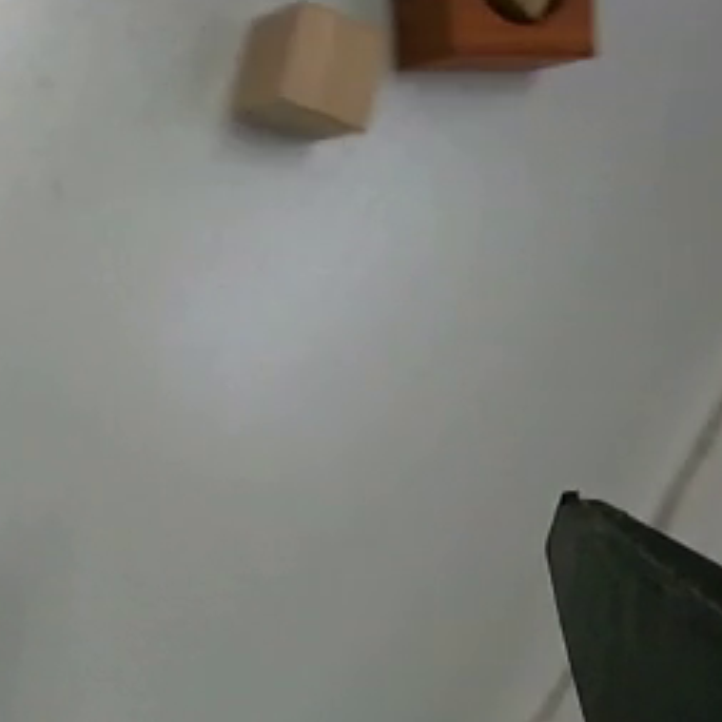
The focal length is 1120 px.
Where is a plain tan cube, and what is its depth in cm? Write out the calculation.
Pixel: (312, 69)
Endpoints: (242, 52), (377, 91)
Size in the image = √((377 - 242)² + (91 - 52)²) = 141 px
Real size ≈ 4.2 cm
Distance from the camera = focal length · real size / size in the image = 1120 · 4.2 / 141 = 33.4 cm
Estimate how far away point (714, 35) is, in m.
0.42
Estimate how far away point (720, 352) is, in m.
0.44
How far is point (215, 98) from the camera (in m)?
0.33
